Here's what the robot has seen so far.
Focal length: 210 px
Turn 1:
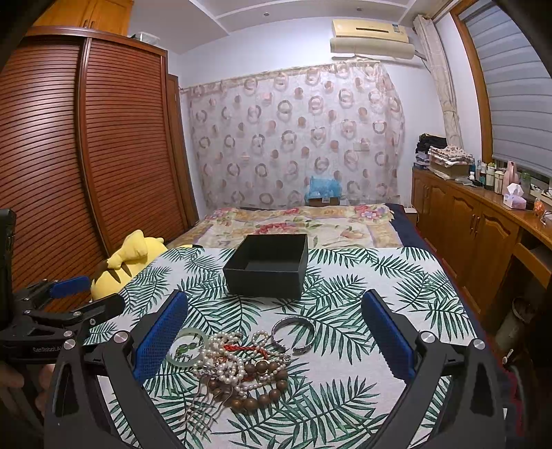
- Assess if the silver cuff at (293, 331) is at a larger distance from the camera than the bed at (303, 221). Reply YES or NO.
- NO.
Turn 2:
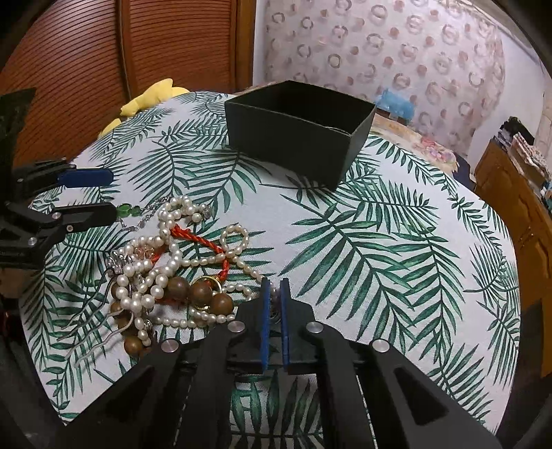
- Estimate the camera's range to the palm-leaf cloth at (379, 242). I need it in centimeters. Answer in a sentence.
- I'd say 15.4 cm.
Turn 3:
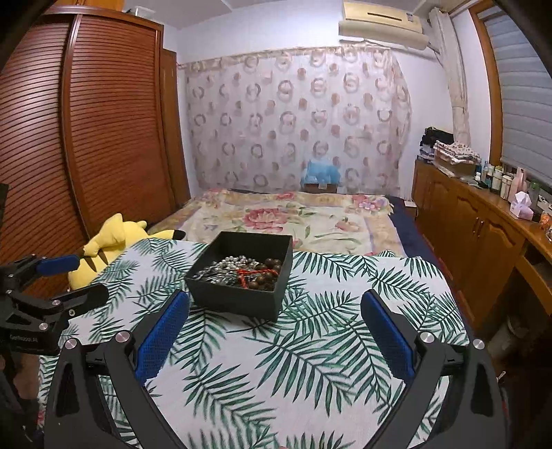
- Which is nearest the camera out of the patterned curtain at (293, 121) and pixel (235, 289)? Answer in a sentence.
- I'd say pixel (235, 289).
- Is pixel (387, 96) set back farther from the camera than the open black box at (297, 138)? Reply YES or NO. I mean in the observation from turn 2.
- YES.
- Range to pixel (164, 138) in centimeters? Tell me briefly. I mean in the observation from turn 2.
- Looks like 24.2 cm.
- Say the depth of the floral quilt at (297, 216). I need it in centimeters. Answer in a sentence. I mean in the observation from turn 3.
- I'd estimate 121.0 cm.
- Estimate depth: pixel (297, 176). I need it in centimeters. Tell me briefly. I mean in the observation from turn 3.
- Looks like 211.2 cm.
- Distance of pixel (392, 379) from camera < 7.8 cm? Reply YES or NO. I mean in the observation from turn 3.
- NO.
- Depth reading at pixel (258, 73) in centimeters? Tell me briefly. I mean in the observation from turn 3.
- 166.1 cm or so.
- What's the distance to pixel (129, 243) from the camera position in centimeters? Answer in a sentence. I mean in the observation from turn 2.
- It's roughly 14.4 cm from the lens.
